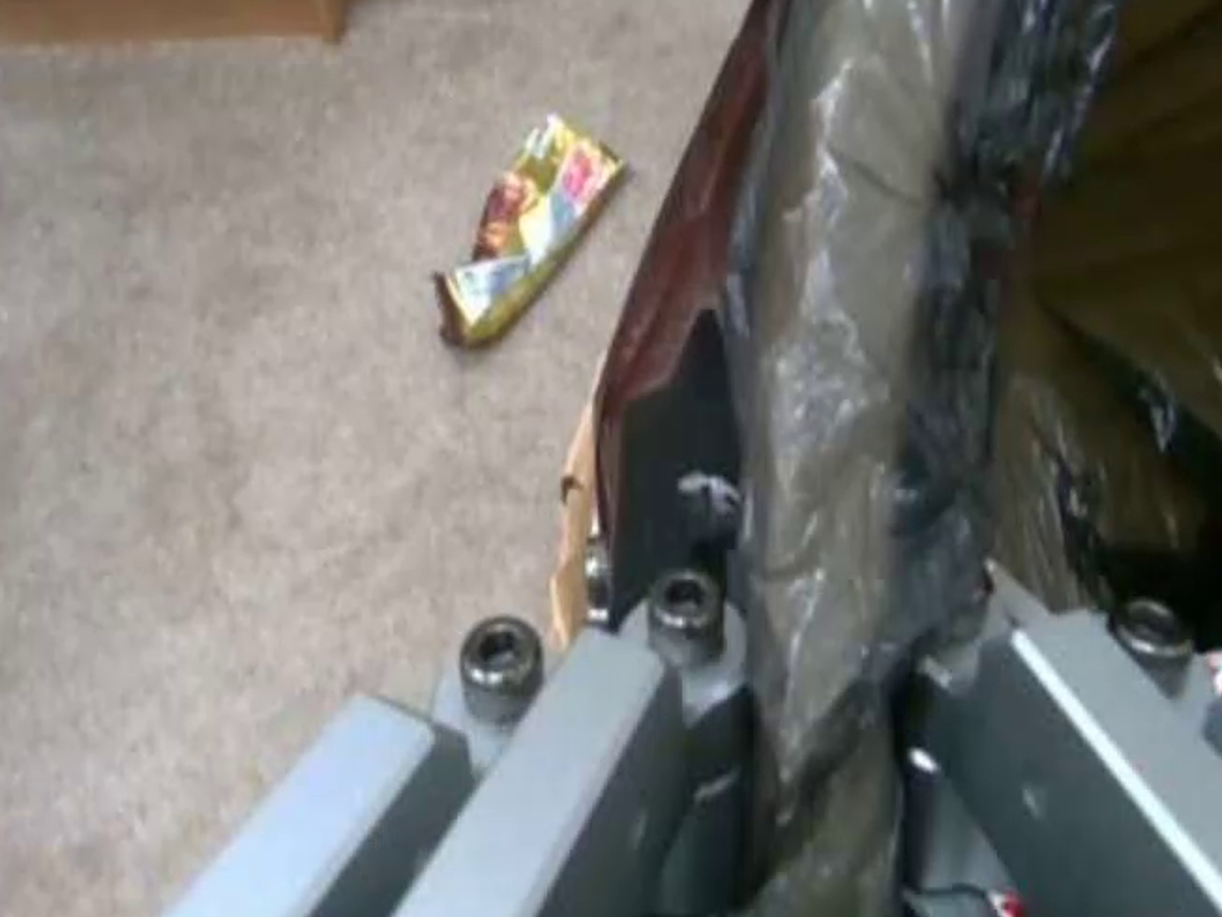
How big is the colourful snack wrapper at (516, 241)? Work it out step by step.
True size ≈ 18.3 cm
Edges: (448, 342), (588, 137)
Apparent size = sqrt((588 - 448)^2 + (342 - 137)^2) = 248 px
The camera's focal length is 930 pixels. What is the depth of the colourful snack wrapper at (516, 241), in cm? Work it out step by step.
Depth = focal length * true size / apparent size = 930 * 18.3 / 248 = 68.6 cm
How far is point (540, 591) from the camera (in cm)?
53.6
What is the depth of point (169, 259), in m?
0.703
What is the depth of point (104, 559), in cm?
55.4
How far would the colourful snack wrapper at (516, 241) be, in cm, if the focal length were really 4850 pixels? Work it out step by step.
Depth = focal length * true size / apparent size = 4850 * 18.3 / 248 = 357.9 cm
